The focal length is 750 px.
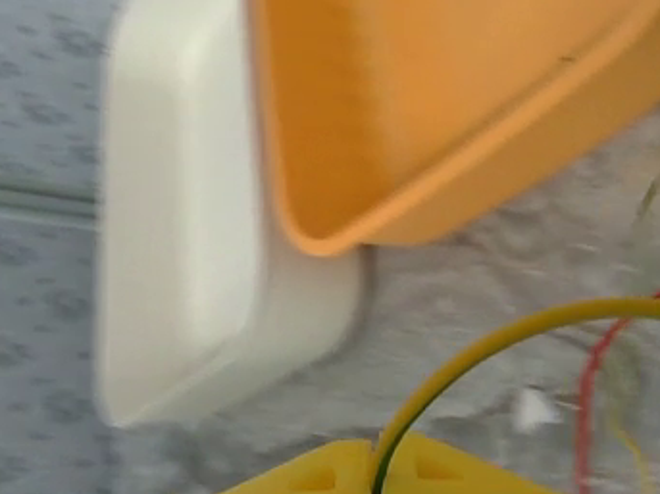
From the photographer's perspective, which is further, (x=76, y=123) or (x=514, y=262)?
(x=76, y=123)

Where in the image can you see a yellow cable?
(614, 314)

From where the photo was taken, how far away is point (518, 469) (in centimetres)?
32.3

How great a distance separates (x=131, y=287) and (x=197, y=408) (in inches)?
5.46

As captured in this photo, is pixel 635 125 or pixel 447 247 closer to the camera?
pixel 635 125

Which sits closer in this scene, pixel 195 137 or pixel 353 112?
pixel 353 112

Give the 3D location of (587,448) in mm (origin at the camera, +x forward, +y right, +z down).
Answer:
(295, 101, 79)

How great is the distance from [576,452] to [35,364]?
25.85 inches

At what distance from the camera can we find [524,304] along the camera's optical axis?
0.330 meters

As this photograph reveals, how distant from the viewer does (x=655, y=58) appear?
0.231m

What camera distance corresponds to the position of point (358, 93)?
0.426 meters

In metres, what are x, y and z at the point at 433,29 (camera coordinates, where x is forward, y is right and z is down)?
(0.397, 0.056, -0.117)

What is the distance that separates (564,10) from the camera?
1.053ft

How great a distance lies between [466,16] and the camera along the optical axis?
0.376 m

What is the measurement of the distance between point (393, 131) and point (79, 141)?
0.513 meters

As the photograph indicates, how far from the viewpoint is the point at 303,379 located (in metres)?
0.478

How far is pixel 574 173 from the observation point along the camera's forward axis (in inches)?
12.35

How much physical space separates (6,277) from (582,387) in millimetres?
703
